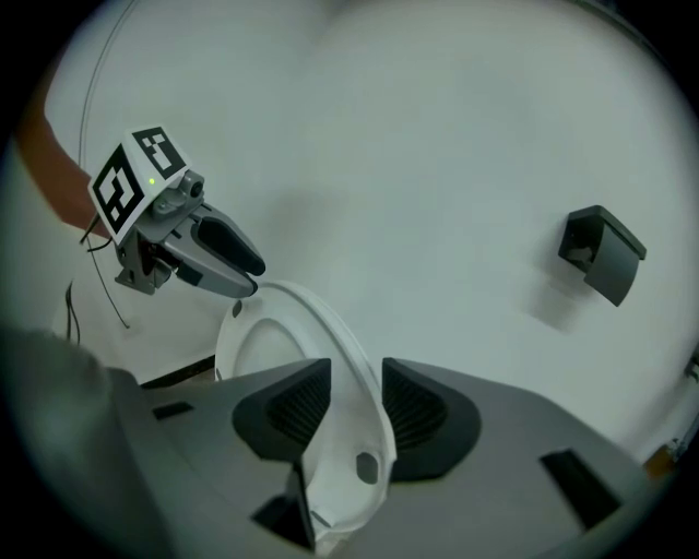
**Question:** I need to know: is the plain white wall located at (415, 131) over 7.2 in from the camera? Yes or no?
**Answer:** yes

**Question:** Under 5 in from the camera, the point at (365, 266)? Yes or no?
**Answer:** no

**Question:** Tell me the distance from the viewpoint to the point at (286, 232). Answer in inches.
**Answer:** 15.2 in

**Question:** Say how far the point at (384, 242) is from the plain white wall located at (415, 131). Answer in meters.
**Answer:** 0.288 m

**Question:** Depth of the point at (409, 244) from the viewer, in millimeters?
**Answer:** 285 mm

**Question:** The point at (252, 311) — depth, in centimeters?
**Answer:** 20.1 cm

